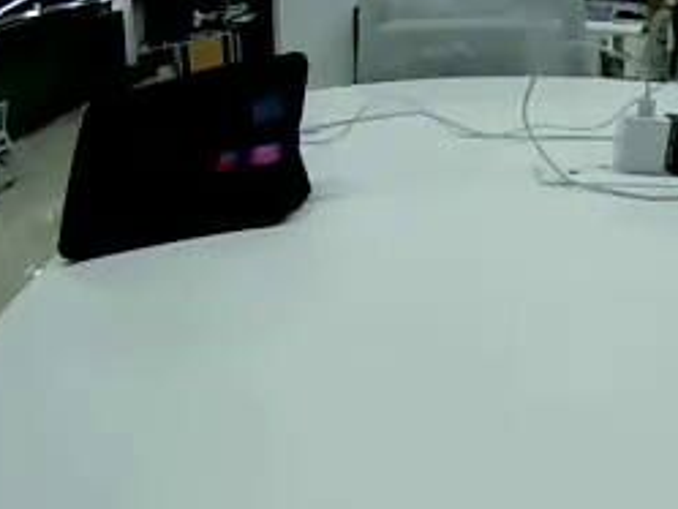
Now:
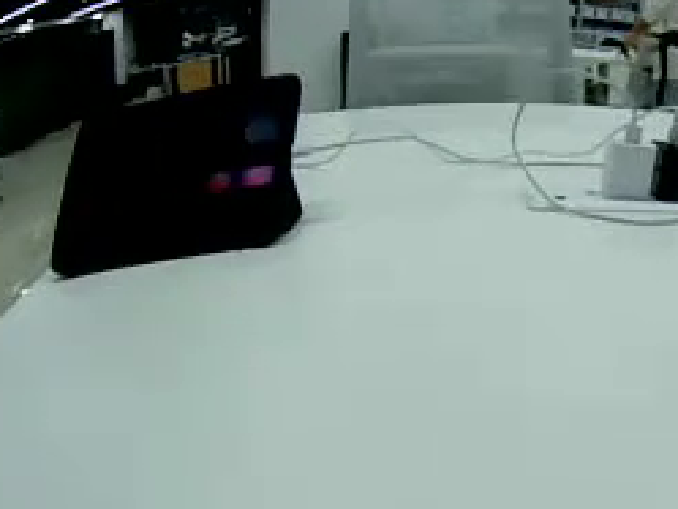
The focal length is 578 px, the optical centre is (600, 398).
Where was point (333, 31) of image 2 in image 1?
[344, 6]
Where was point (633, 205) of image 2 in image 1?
[646, 180]
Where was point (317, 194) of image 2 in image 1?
[325, 172]
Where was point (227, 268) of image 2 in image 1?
[235, 248]
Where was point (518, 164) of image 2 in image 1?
[529, 138]
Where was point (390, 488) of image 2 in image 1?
[397, 474]
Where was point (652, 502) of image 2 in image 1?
[662, 488]
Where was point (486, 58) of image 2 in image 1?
[498, 31]
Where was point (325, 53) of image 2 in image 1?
[336, 28]
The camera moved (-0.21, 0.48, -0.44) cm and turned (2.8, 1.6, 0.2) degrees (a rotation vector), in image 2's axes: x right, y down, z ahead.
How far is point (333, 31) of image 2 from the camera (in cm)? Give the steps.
Same point in image 1: (344, 6)
Lens distortion: too large to triangulate
Estimated depth: about 333.3 cm
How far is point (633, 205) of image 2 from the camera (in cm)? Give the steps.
Same point in image 1: (646, 180)
Lens distortion: too large to triangulate
Estimated depth: about 50.3 cm
